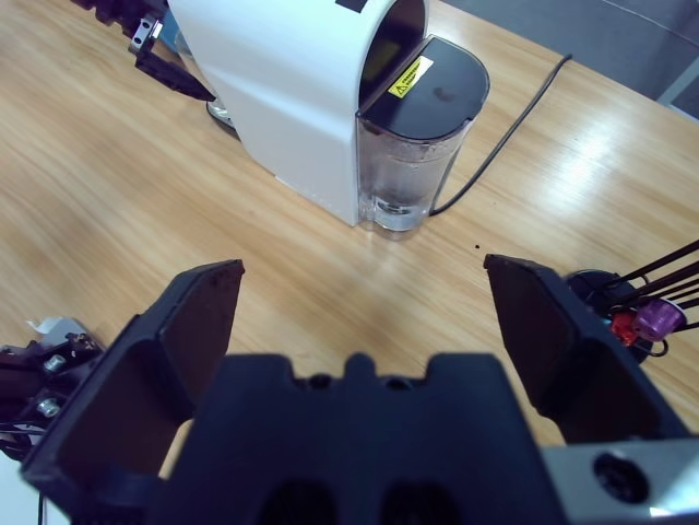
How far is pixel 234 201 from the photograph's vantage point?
0.399 m

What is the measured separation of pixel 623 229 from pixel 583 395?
1.368 ft

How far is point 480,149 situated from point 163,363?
44.6 centimetres

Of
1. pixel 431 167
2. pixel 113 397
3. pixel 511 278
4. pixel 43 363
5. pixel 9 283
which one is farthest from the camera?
pixel 9 283

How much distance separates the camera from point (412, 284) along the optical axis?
1.197 ft

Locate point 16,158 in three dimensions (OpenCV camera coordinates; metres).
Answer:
(-0.465, -0.164, 0.423)

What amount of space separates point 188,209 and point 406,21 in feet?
1.012

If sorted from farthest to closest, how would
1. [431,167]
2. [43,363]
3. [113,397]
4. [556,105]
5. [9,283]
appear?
[556,105] > [9,283] > [43,363] > [431,167] > [113,397]

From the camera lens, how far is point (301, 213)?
1.292ft

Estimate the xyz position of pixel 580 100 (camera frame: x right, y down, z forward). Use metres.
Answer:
(0.312, -0.250, 0.450)

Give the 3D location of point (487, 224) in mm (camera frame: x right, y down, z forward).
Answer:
(155, -64, 389)

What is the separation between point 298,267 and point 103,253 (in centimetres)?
23.0

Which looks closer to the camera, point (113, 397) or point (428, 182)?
point (113, 397)

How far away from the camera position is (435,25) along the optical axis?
1.639 feet

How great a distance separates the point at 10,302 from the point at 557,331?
0.525 m

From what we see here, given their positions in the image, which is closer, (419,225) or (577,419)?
(577,419)

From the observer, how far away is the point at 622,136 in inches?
16.93

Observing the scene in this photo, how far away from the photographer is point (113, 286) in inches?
14.31

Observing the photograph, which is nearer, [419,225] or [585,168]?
[419,225]

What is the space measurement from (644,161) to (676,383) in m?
0.281

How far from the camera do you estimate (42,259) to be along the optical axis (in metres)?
0.374

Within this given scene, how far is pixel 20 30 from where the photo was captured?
51.3cm

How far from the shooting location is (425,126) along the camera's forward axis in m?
0.228
